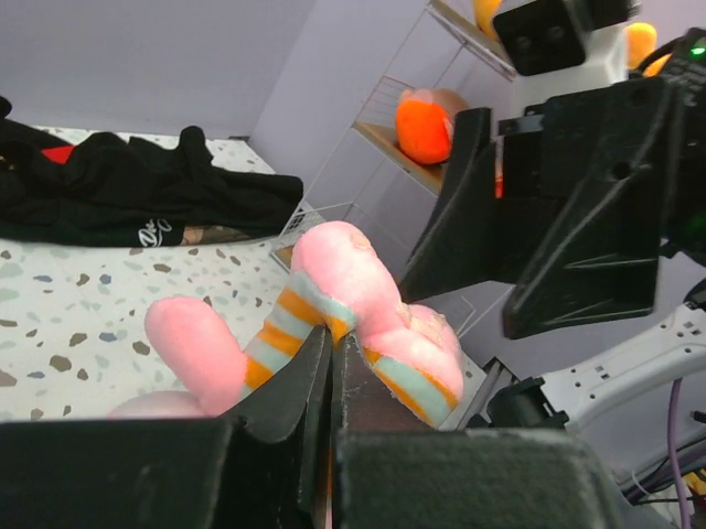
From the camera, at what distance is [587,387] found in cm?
47.6

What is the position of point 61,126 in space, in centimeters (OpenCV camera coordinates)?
(-45.2, -21.5, 64.2)

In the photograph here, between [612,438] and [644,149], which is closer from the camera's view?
[644,149]

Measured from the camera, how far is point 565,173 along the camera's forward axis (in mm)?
212

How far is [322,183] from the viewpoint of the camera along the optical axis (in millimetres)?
929

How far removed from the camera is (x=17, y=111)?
0.589 m

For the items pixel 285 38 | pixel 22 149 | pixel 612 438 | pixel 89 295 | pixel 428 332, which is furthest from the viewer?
pixel 285 38

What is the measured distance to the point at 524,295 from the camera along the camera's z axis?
0.161 metres

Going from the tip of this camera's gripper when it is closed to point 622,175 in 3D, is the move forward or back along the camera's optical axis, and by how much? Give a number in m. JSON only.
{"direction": "forward", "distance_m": 0.027}

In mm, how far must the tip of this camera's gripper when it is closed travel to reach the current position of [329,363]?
39

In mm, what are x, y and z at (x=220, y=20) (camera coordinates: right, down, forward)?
(-239, -423, 727)

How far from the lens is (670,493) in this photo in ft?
2.287

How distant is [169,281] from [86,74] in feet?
1.184

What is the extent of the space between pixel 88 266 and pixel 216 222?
0.621ft

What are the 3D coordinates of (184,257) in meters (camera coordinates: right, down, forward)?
(-0.233, -0.014, 0.570)

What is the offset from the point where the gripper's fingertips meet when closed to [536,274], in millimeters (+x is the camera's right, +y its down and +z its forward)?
(76, -22, 16)

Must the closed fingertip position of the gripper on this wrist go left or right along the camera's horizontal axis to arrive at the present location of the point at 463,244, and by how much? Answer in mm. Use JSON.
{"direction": "right", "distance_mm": 64}

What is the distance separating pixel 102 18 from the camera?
1.934 feet

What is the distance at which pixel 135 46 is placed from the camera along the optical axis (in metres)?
0.648

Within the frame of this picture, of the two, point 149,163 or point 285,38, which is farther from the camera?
point 285,38

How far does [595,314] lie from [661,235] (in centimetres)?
4.2

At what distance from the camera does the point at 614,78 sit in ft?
0.694

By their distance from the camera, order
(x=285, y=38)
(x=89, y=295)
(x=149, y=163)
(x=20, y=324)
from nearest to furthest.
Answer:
(x=20, y=324) < (x=89, y=295) < (x=149, y=163) < (x=285, y=38)

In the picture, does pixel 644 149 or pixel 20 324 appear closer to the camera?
pixel 644 149

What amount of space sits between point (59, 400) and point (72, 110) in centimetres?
48.9

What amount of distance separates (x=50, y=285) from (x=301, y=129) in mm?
621

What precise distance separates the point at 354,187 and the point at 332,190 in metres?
0.054
